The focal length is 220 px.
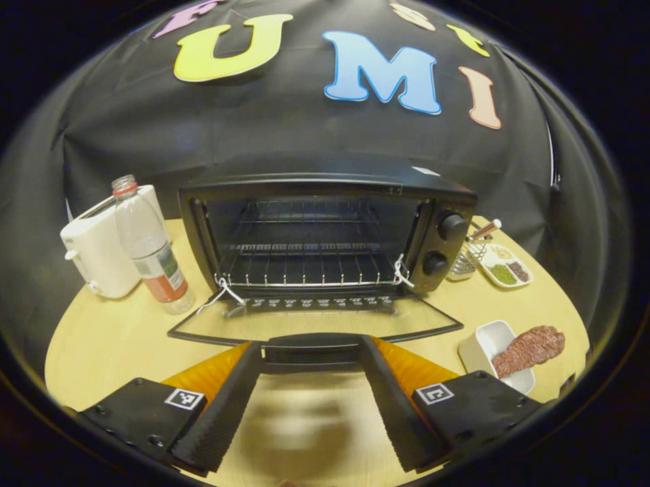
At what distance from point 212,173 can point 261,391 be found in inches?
11.63

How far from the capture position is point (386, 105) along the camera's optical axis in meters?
0.447

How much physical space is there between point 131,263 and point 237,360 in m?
0.358

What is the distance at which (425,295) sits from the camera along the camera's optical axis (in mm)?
320

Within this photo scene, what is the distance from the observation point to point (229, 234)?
11.98 inches

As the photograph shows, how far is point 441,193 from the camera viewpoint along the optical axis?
0.707 ft

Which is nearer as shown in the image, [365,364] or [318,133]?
[365,364]

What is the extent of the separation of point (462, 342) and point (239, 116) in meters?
0.665

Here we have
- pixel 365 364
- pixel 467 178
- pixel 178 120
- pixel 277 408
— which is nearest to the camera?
pixel 365 364

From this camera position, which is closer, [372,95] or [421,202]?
[421,202]

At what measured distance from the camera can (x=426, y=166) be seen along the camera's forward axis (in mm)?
549

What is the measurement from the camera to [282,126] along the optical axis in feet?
1.466

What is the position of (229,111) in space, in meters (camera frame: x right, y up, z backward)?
(-0.223, 0.371, -0.397)

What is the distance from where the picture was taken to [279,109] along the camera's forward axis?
42.2cm

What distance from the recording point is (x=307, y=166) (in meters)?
0.255

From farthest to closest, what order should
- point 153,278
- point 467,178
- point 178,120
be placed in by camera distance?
point 467,178
point 178,120
point 153,278

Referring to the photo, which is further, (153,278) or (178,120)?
(178,120)

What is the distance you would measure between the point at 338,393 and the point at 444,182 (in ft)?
1.012

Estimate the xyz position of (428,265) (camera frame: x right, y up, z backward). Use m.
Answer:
(0.136, -0.032, -0.262)

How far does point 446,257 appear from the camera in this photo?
0.860ft

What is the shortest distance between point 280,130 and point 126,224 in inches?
16.49

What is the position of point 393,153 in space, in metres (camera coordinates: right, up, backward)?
(0.190, 0.277, -0.521)

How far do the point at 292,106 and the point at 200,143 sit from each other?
249 millimetres
